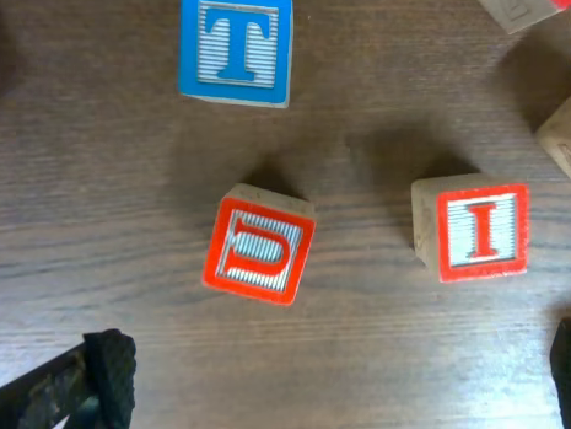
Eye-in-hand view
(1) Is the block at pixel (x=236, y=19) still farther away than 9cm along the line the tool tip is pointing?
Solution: nope
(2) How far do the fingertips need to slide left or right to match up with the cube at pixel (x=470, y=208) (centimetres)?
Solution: right by 4.5cm
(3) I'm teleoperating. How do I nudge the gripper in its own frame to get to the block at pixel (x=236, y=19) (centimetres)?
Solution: left by 2.6cm, up by 7.1cm and forward by 5.2cm
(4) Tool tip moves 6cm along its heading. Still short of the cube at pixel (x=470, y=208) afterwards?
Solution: nope
